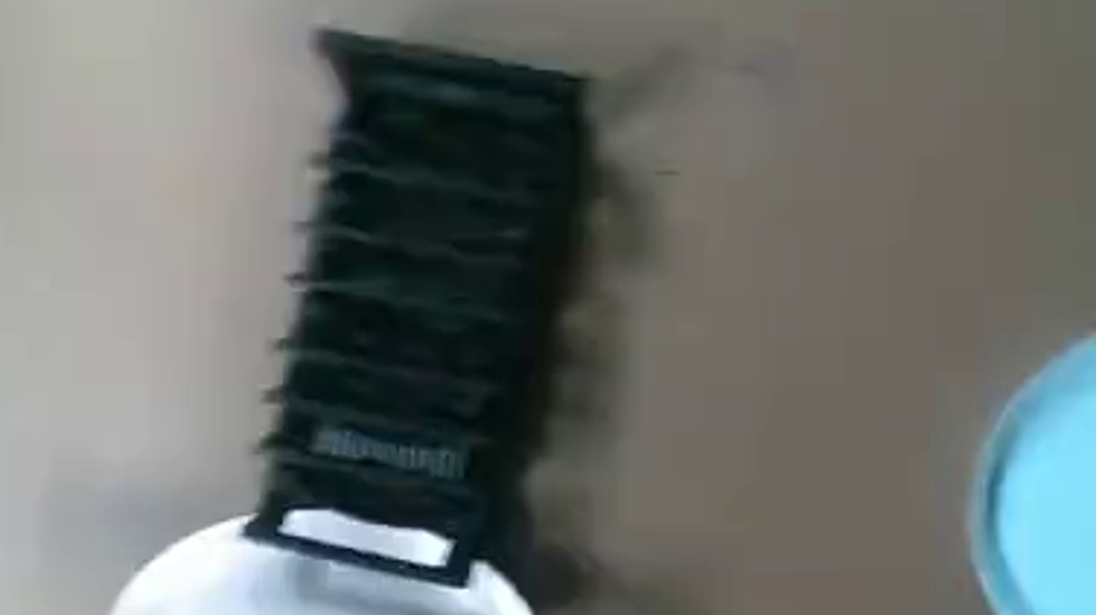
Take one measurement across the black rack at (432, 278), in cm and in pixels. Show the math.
Real span ≈ 12.1 cm
Opposite edges: (302, 295), (550, 330)
Span in the image = √((550 − 302)² + (330 − 295)²) = 250 px
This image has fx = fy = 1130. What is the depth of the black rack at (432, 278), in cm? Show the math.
Distance = focal length × real span ÷ span in the image = 1130 × 12.1 ÷ 250 = 54.7 cm
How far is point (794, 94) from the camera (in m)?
0.54
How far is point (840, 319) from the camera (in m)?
0.55
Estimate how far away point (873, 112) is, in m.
0.54
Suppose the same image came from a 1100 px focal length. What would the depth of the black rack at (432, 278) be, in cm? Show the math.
Distance = focal length × real span ÷ span in the image = 1100 × 12.1 ÷ 250 = 53.2 cm
